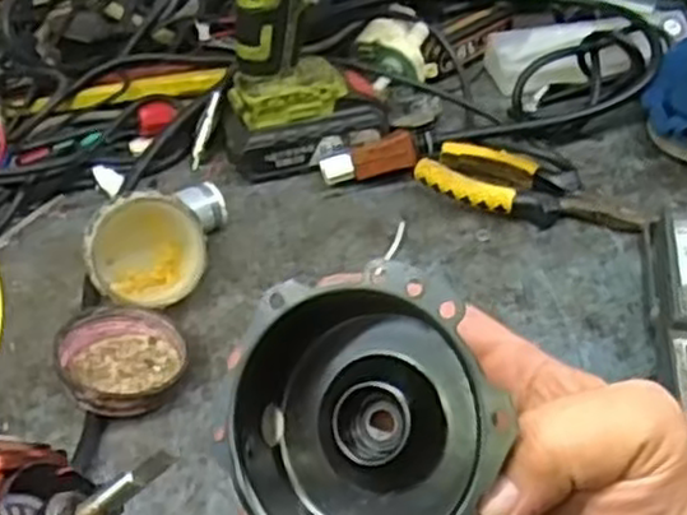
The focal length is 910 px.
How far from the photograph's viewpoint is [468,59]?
690mm

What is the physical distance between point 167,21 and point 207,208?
0.197m

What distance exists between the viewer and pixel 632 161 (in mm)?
593

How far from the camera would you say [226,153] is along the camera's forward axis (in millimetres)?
591

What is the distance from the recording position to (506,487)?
264 mm

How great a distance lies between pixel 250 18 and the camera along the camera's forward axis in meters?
0.550

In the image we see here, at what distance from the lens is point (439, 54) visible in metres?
0.665

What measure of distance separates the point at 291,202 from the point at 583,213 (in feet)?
0.593

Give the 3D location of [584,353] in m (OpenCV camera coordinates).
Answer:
(0.126, 0.050, 0.470)

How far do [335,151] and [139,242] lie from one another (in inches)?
5.86

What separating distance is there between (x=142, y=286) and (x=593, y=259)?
0.258 meters

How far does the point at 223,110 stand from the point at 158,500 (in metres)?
0.279

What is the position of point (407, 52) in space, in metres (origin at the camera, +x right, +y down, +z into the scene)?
(0.044, -0.141, 0.625)

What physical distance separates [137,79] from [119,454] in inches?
11.54

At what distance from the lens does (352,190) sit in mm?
580

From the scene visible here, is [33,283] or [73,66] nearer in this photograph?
[33,283]

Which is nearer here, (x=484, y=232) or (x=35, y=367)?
(x=35, y=367)

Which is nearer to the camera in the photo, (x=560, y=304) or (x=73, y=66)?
(x=560, y=304)

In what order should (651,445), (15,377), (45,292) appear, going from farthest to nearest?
1. (45,292)
2. (15,377)
3. (651,445)

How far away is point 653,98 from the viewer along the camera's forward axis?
0.602 meters

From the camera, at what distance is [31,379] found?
0.473 m

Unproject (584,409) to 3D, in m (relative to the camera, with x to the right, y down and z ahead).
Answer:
(0.070, 0.045, 0.262)

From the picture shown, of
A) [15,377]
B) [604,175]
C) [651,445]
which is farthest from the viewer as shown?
[604,175]
